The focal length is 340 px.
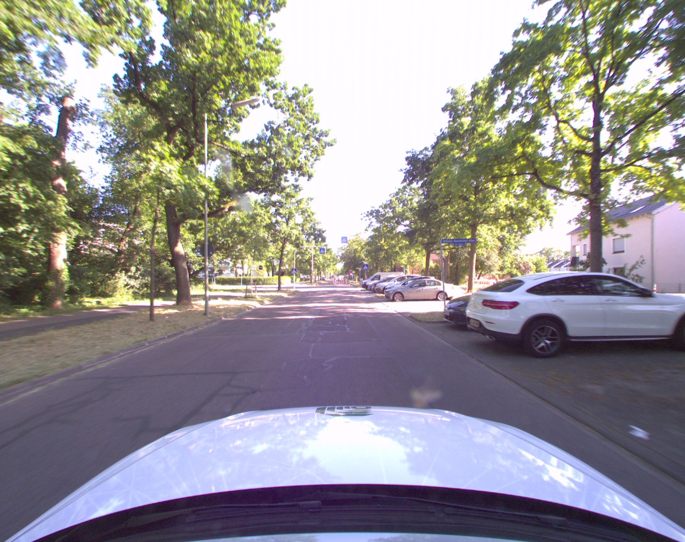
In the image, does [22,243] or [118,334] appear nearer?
[118,334]

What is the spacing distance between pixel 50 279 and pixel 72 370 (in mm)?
12498

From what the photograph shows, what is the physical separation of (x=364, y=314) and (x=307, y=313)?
2.43 metres

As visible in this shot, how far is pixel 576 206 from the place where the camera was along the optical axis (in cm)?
1568

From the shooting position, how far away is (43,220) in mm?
13941

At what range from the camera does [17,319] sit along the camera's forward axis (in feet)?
38.8

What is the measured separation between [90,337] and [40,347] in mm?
1108

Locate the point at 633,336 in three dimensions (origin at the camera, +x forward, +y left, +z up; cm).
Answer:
(650, -552, -123)

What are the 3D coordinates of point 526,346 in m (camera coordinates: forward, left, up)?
(6.56, -3.54, -1.44)

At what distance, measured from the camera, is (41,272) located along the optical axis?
659 inches

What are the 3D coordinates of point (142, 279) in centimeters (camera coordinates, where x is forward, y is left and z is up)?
(2380, 1404, -58)

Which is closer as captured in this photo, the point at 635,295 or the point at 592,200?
the point at 635,295

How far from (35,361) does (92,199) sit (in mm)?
23767

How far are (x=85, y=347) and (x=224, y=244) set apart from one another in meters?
27.5

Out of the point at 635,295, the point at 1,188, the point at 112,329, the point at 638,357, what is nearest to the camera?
the point at 638,357

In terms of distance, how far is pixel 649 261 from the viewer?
1176 inches

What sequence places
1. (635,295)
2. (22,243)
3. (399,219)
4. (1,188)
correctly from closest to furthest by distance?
(635,295)
(1,188)
(22,243)
(399,219)

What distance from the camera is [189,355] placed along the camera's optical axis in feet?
22.8

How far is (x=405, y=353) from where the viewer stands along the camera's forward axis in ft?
22.1

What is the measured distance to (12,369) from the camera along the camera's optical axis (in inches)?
217

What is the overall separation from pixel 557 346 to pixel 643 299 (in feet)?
6.22

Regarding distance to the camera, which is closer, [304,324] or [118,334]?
[118,334]

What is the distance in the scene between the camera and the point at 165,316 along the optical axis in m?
12.4
